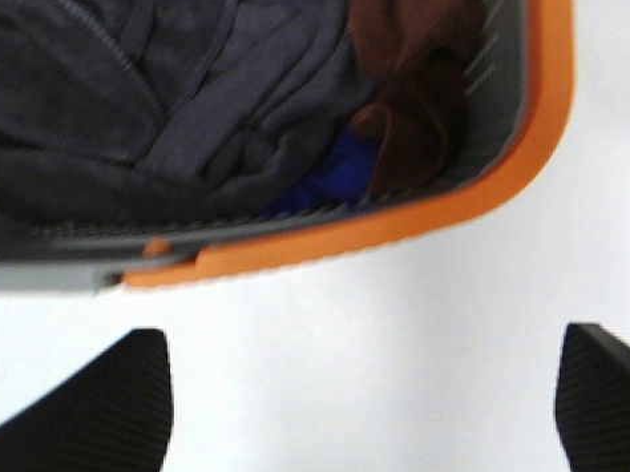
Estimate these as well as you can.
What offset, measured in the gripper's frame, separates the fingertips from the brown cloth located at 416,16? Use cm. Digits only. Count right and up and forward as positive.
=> (2.6, 4.6, 19.7)
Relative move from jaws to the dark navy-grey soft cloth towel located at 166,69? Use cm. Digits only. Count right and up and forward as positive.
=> (-9.4, 1.7, 22.9)
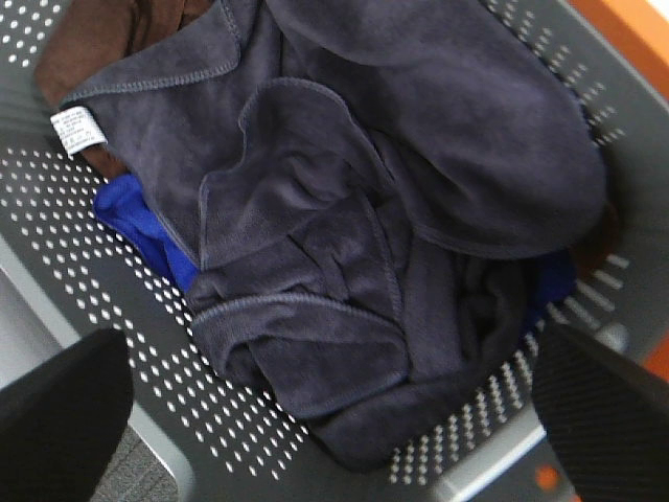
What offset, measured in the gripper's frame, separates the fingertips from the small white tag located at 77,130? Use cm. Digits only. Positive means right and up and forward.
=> (-16.5, 1.1, 24.5)
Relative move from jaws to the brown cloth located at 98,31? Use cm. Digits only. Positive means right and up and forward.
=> (-15.0, 7.2, 26.7)
